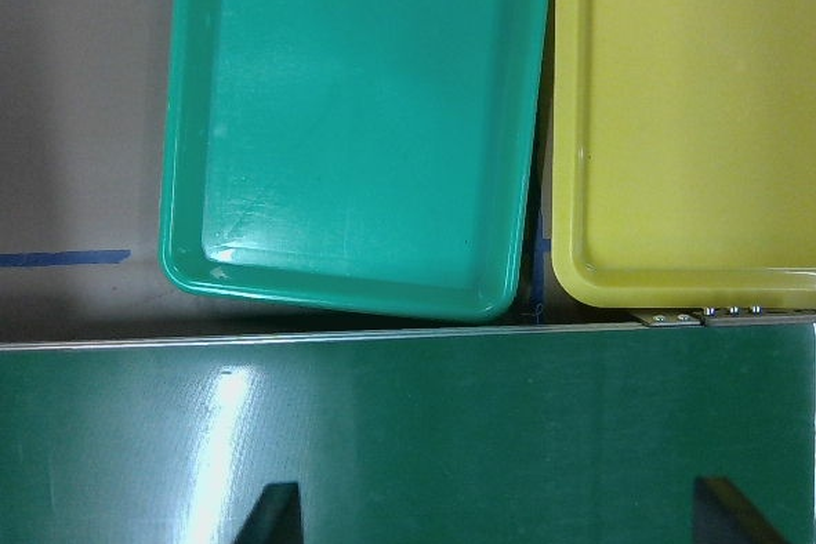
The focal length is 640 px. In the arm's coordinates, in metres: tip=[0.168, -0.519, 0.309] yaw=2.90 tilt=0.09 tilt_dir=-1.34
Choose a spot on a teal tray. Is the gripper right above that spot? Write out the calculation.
Teal tray: pixel (354, 76)
Going straight down, the gripper lands at: (481, 343)
Error right in the picture ≈ -0.086 m
Error up in the picture ≈ 0.184 m
Picture right, in the arm's axes = (cos(yaw), sin(yaw)) = (cos(2.90), sin(2.90)) = (-0.971, 0.239)
Picture up, in the arm's axes = (-sin(yaw), cos(yaw)) = (-0.239, -0.971)
Move = error right * picture right + error up * picture up = -0.086 * (-0.971, 0.239) + 0.184 * (-0.239, -0.971) = (0.040, -0.199) m
Goal = tip + move = (0.168, -0.519) + (0.040, -0.199) = (0.208, -0.718) m
Length of the move = sqrt(0.040^2 + (-0.199)^2) = 0.203 m
Lined up (within 0.02 m)? 0.203 >= 0.02, so no
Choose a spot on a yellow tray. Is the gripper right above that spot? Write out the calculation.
Yellow tray: pixel (720, 173)
Going straight down, the gripper lands at: (481, 343)
Error right in the picture ≈ 0.171 m
Error up in the picture ≈ 0.108 m
Picture right, in the arm's axes = (cos(yaw), sin(yaw)) = (cos(2.90), sin(2.90)) = (-0.971, 0.239)
Picture up, in the arm's axes = (-sin(yaw), cos(yaw)) = (-0.239, -0.971)
Move = error right * picture right + error up * picture up = 0.171 * (-0.971, 0.239) + 0.108 * (-0.239, -0.971) = (-0.192, -0.064) m
Goal = tip + move = (0.168, -0.519) + (-0.192, -0.064) = (-0.024, -0.583) m
Length of the move = sqrt((-0.192)^2 + (-0.064)^2) = 0.202 m
Lined up (within 0.02 m)? 0.202 >= 0.02, so no
